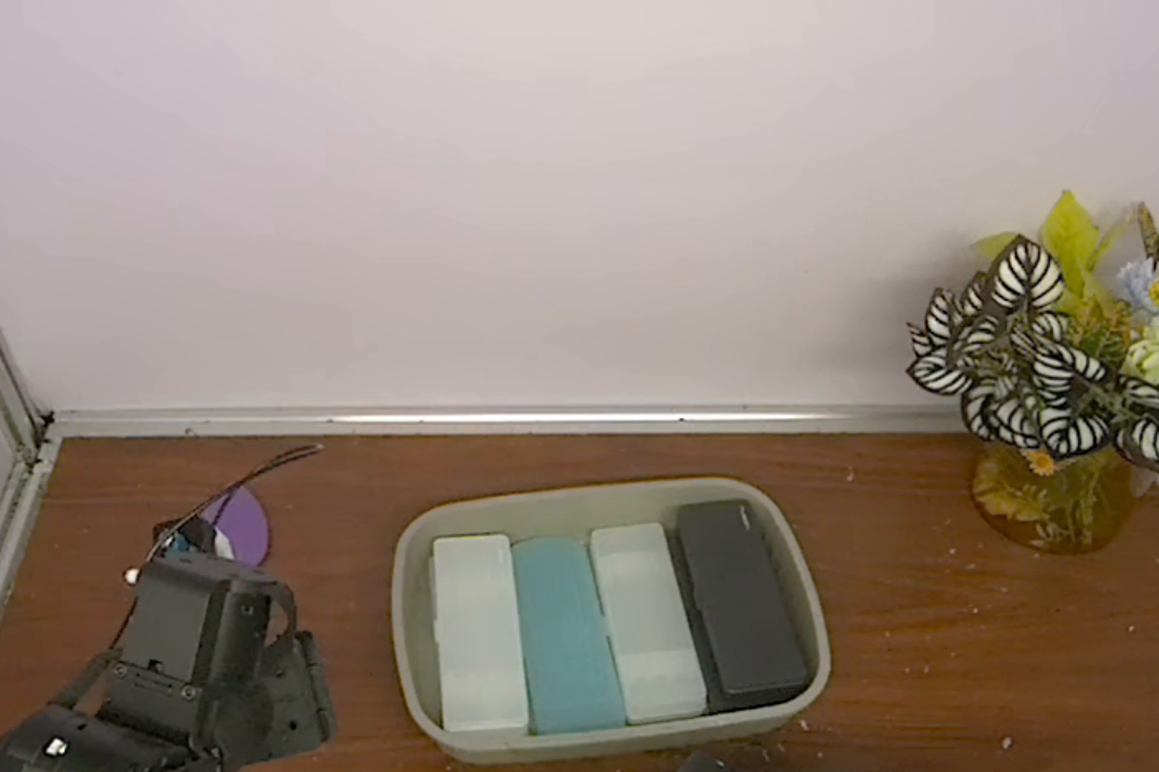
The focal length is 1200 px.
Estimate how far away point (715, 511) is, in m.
1.095
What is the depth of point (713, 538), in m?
1.082
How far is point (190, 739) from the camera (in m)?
0.561
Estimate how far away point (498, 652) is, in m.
0.996
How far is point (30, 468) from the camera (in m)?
1.246
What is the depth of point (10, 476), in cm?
127.2
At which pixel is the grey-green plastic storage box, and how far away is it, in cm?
(643, 610), 105.6 cm
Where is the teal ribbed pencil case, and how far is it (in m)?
(569, 658), 1.035 m
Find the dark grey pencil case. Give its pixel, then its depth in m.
(749, 640), 1.010 m
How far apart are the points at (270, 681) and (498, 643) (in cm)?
33.7
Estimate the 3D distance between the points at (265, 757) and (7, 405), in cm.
69.3
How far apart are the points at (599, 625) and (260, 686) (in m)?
0.438
